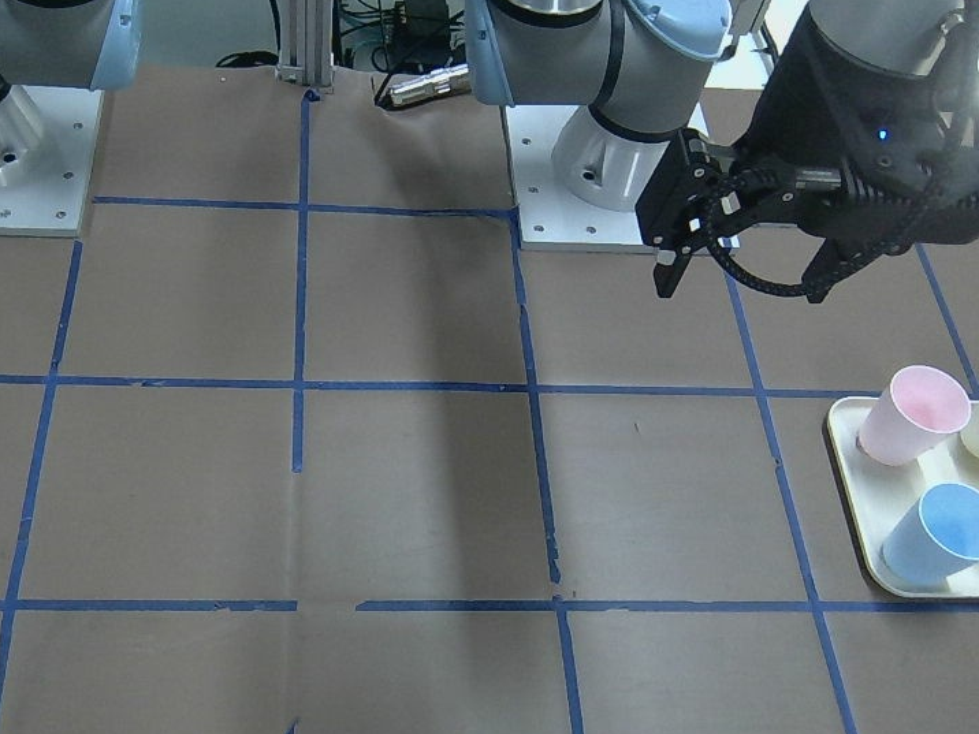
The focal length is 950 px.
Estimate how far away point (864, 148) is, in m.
0.395
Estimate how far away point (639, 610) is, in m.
0.866
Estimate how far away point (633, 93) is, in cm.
97.2
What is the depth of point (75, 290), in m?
1.019
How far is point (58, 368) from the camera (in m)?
0.970
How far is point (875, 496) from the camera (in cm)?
93.8
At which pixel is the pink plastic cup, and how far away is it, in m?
(919, 405), 0.938 m
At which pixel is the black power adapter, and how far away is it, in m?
(425, 11), 2.259 m
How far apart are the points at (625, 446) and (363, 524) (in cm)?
27.7
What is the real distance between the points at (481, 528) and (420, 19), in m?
1.734
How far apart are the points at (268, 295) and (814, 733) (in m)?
0.676
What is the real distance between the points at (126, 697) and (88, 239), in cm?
51.9
